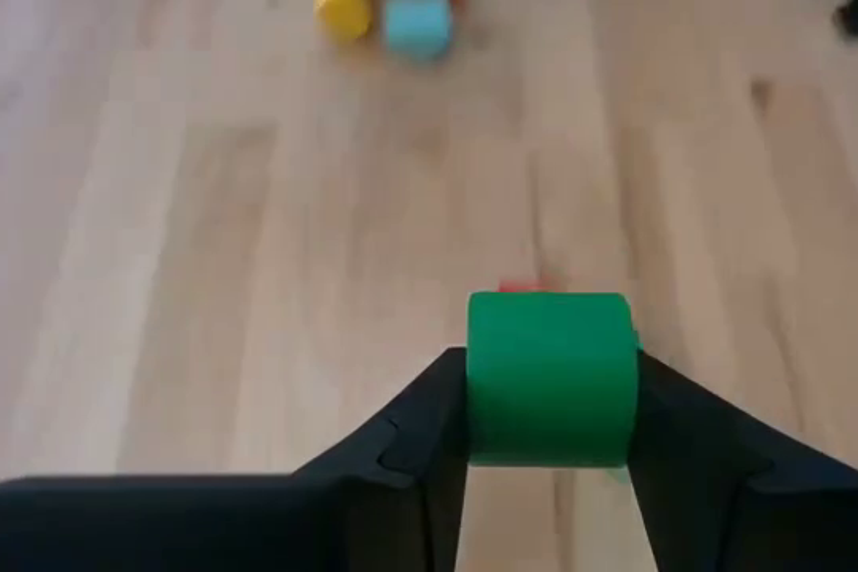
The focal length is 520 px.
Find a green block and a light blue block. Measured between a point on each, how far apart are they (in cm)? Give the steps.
Green block: pixel (552, 378), depth ≈ 9.0 cm
Light blue block: pixel (407, 30), depth ≈ 29.1 cm
Offset across the image ≈ 17.4 cm
Depth offset = 29.1 - 9.0 = 20.1 cm
Distance = √(offset across the image² + depth offset²) = √(17.4² + 20.1²) = 26.6 cm
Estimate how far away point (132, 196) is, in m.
0.261
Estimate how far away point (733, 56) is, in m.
0.320
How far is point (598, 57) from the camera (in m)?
0.313
